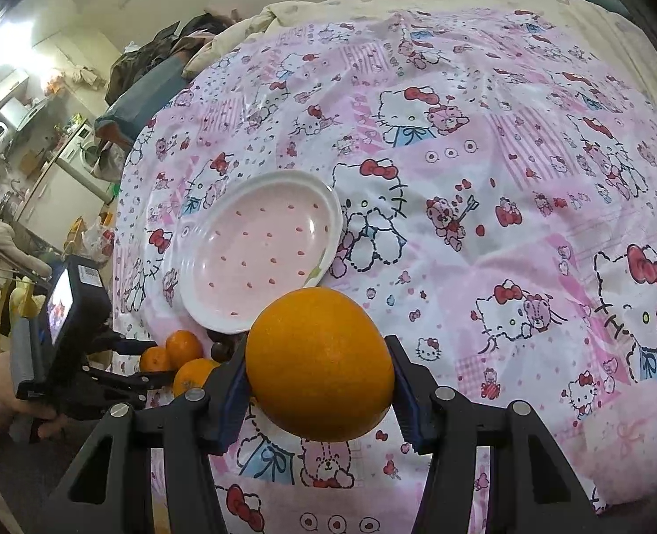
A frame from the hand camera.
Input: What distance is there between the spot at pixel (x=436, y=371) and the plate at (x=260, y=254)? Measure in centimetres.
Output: 21.7 cm
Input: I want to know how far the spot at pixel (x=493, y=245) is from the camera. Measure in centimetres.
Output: 21.0 cm
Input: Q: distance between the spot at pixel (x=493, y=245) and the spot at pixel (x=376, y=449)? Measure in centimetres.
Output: 19.2 cm
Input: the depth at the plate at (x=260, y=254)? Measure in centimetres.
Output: 29.8 cm
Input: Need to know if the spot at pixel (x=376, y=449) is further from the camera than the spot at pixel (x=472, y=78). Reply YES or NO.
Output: NO
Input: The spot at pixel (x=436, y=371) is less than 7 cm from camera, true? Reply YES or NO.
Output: NO
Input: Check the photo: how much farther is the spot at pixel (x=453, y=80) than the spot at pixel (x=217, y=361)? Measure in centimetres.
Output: 5.4 cm
